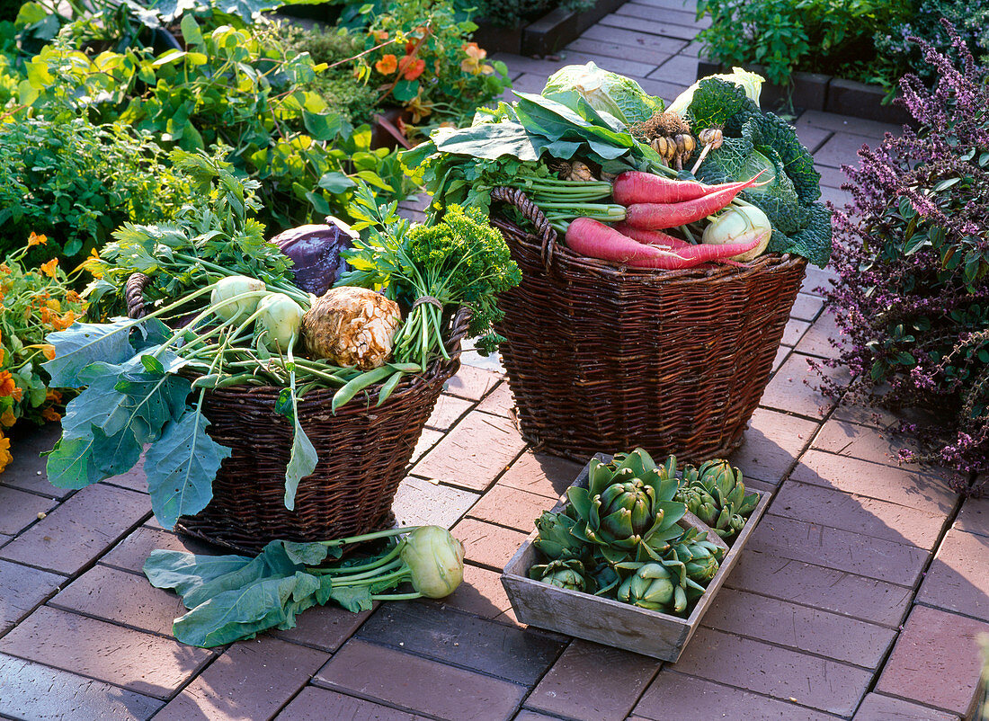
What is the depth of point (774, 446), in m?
3.16
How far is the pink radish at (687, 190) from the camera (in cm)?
266.0
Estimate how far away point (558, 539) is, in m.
2.45
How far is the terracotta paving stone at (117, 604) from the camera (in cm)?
251.4
